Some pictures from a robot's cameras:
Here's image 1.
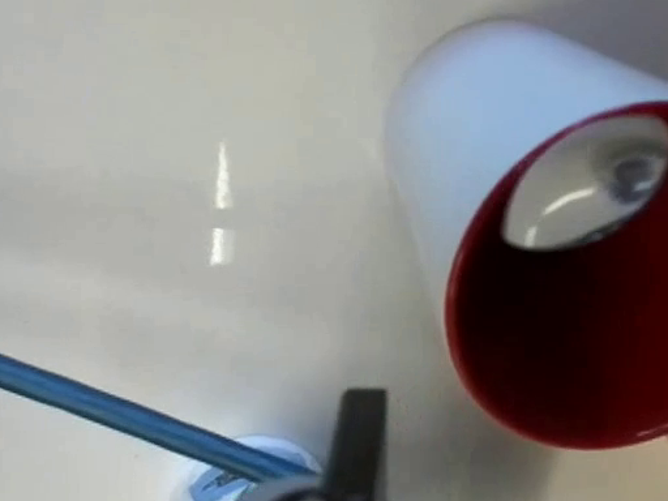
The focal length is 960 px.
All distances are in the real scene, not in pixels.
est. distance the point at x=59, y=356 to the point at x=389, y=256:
11.5 centimetres
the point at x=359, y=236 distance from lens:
32.3 centimetres
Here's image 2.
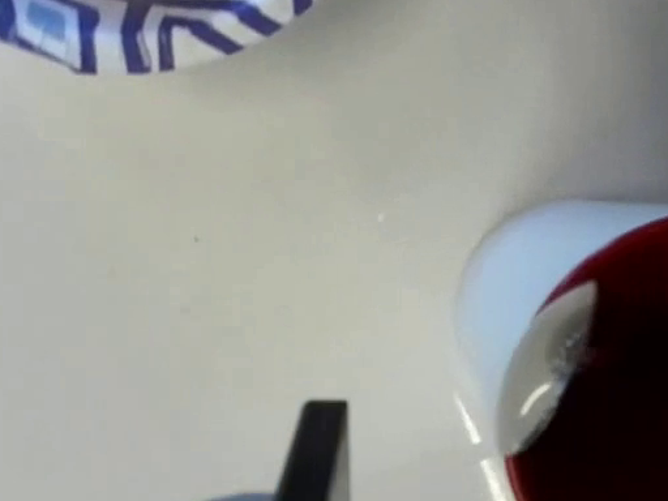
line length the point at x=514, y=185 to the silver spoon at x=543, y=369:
12.4 centimetres
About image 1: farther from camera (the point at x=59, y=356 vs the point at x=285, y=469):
the point at x=59, y=356
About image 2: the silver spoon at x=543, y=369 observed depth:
18.7 centimetres
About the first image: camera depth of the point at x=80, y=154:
29.7 centimetres
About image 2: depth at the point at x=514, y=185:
30.2 centimetres
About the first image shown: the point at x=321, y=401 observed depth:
35.0 centimetres
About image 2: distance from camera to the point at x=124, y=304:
30.0 centimetres
